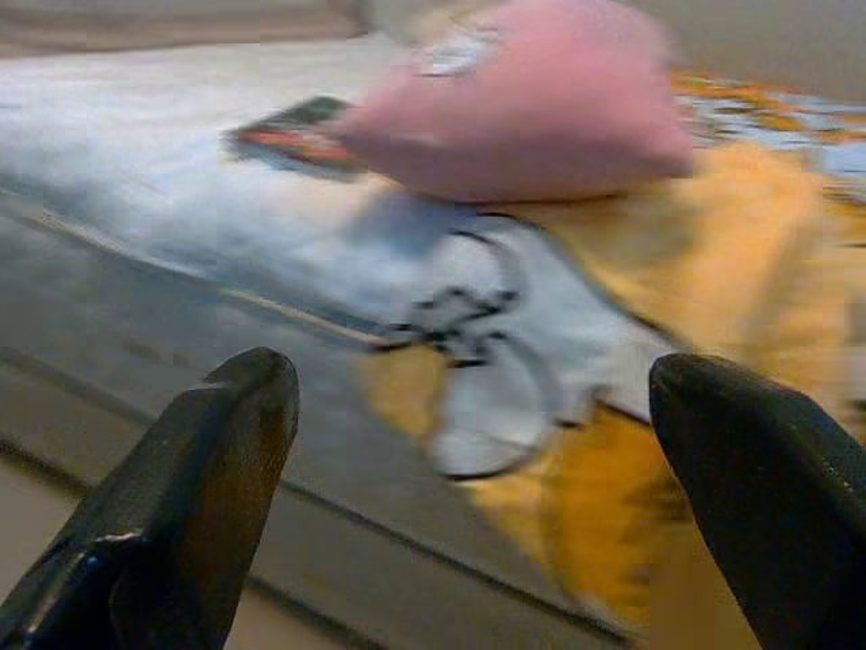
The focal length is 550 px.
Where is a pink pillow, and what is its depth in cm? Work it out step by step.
Position in the image: (543, 102)
Opposite edges: (359, 106), (672, 95)
Size in the image = sqrt((672 - 359)^2 + (106 - 95)^2) = 313 px
True size: about 23.2 cm
Distance = focal length * true size / size in the image = 550 * 23.2 / 313 = 40.8 cm
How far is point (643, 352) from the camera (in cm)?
37.4
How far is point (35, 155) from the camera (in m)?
0.646
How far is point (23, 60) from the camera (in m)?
0.902
